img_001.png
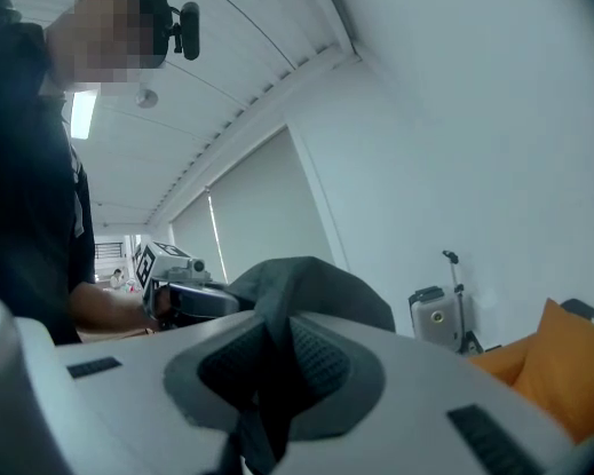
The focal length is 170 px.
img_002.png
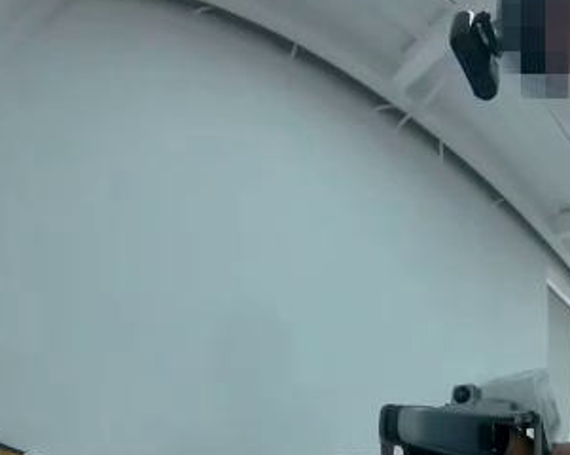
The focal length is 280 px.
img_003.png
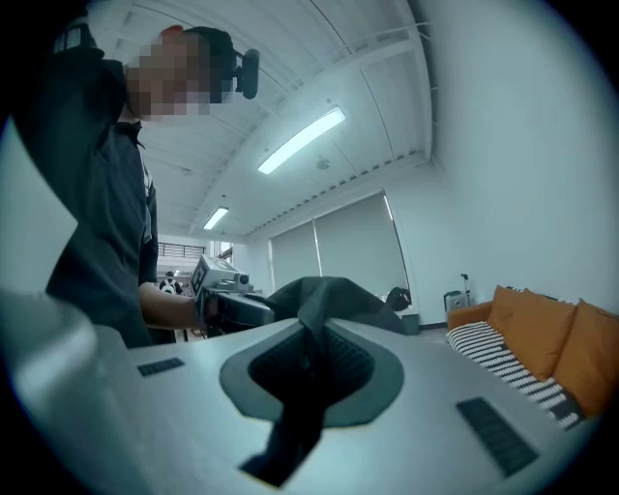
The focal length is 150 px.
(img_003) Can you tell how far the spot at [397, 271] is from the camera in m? The camera is separated from the spot at [397, 271] by 2.29 metres.
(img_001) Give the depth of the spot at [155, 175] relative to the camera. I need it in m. Along the camera's viewing axis, the spot at [155, 175] is 2.17 metres out.
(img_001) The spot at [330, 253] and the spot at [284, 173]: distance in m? The spot at [330, 253] and the spot at [284, 173] sit about 1.00 metres from each other.
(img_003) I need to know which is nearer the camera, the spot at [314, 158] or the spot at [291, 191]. Of the spot at [314, 158] and the spot at [291, 191], the camera is closer to the spot at [314, 158].
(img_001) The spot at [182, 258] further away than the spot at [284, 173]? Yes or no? no
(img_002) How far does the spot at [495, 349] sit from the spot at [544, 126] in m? From the spot at [544, 126] to the spot at [495, 349] it is 1.53 metres.
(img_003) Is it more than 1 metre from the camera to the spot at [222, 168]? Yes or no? yes
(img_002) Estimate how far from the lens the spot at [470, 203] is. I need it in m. The spot at [470, 203] is at a depth of 1.79 metres.
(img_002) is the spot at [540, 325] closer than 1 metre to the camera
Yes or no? no
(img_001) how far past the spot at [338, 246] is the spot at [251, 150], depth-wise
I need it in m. The depth of the spot at [251, 150] exceeds that of the spot at [338, 246] by 0.60 metres.
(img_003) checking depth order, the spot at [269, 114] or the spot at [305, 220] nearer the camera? Weighing the spot at [269, 114] against the spot at [305, 220] for camera distance, the nearer is the spot at [269, 114].
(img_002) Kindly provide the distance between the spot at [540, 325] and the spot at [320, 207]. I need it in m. Straight-line distance, the spot at [540, 325] to the spot at [320, 207]: 2.13 metres.
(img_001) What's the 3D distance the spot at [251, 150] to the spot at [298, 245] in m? From the spot at [251, 150] to the spot at [298, 245] it is 1.39 metres.
